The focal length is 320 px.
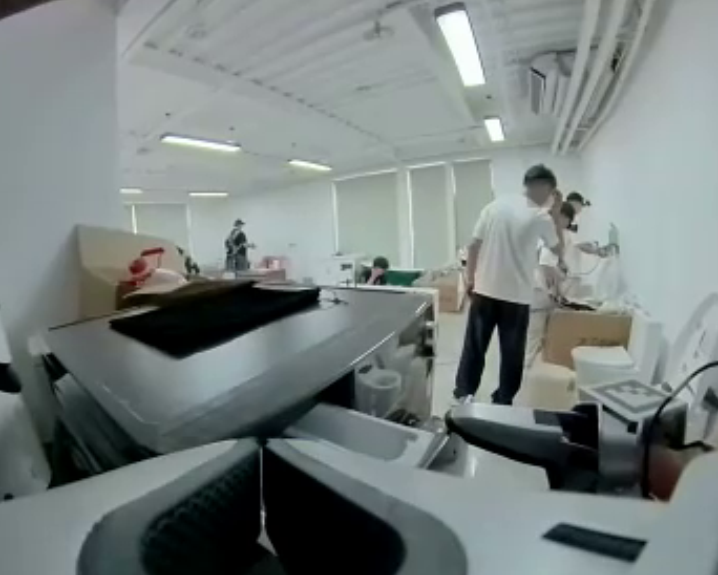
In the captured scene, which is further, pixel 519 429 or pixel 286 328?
pixel 286 328

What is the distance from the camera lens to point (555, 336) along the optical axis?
2.65 meters

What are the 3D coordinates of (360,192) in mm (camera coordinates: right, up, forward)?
(52, 1503, 4985)

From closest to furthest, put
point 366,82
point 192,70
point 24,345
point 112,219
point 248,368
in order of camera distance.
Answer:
point 248,368
point 24,345
point 112,219
point 192,70
point 366,82

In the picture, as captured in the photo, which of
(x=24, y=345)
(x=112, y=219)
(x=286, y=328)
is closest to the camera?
(x=286, y=328)

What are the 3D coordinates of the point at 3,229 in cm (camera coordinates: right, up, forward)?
(-135.2, 24.3, 72.3)

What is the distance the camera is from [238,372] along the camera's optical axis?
0.30 meters

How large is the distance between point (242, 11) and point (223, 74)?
83.7cm

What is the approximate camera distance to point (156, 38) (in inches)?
64.49

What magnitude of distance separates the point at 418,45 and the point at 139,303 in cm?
257.5

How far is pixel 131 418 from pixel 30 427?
36.82 inches

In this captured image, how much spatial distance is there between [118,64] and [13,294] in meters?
1.82

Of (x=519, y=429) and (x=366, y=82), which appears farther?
(x=366, y=82)

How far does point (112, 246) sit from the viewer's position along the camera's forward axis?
1140mm

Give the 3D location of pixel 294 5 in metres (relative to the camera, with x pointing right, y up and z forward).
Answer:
(-0.304, 1.939, 1.734)

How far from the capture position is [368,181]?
16.257ft

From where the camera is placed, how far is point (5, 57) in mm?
580

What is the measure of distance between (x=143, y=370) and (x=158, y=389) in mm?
59

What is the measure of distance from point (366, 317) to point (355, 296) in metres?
0.15

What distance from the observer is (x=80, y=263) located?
98.7 cm

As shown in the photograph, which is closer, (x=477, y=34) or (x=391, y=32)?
(x=391, y=32)

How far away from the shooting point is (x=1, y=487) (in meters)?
0.40

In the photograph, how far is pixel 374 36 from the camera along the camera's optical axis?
1785mm
